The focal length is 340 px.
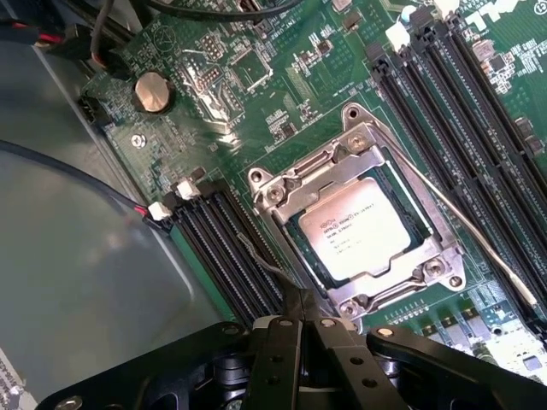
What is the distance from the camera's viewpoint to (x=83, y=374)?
0.115 meters

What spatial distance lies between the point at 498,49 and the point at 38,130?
0.207 meters

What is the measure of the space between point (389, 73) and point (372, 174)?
0.045 m

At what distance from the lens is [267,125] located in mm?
169

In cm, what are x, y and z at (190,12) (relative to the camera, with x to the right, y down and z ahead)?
(-3.5, -8.2, 14.0)

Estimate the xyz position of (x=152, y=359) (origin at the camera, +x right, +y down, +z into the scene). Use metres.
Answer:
(-0.032, 0.040, 0.089)

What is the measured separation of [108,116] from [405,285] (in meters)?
0.182

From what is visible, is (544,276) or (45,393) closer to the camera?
(45,393)

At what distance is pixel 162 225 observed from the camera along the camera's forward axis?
181 mm

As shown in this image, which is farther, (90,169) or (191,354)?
(90,169)

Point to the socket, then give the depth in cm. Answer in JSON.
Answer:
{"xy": [359, 224], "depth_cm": 16.0}

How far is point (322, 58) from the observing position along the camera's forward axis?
157mm

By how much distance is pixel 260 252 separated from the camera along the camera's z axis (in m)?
0.181

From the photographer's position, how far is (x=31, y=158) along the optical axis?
0.468 feet

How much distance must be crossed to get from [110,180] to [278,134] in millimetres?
94

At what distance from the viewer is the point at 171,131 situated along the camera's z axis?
182 millimetres

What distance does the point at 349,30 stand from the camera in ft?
0.499
